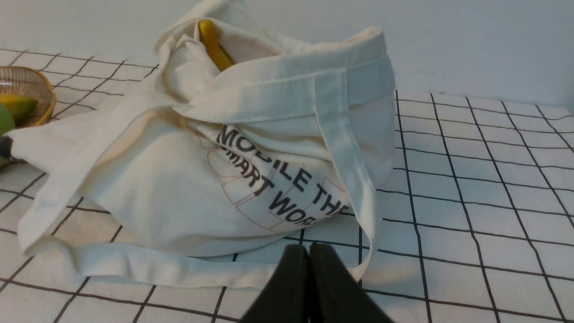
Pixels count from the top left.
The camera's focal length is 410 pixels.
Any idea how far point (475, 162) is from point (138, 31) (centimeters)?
About 45.1 centimeters
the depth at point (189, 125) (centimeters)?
About 27.4 centimeters
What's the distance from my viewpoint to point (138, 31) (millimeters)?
About 544 millimeters
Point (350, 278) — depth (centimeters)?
About 9.2 centimeters
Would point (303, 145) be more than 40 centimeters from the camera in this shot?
No
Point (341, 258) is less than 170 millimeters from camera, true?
No
